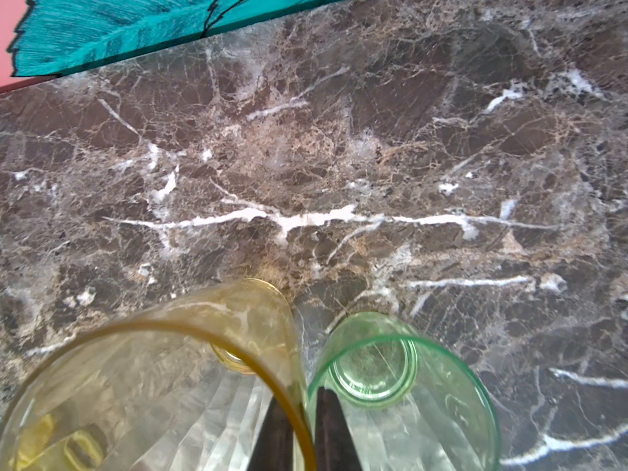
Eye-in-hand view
Guess how far the point at <612, 211> is from the lens. Give it in centimetres. Format: JSON
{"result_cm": 21.1}
Camera distance of the point at <336, 373> (centimetres)? Format: JSON
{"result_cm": 21.8}
Would you say the point at <533, 396> lies more than 9.5 centimeters from where the camera is? Format: JSON
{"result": true}
What distance is the point at <93, 320> from the camera at (centimetres)? Format: JSON
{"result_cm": 23.0}
Determine whether the point at <297, 203> is located at a distance greater than 10 centimeters from the camera. Format: JSON
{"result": true}
